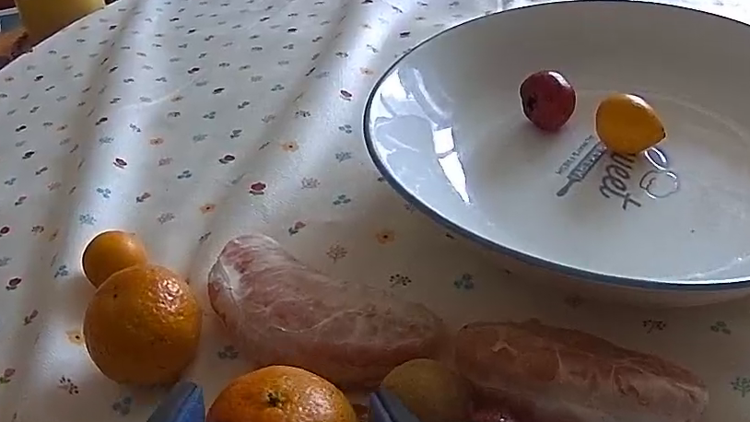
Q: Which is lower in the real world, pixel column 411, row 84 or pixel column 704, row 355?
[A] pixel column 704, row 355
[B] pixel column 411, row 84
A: A
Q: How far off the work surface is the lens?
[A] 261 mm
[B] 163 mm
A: B
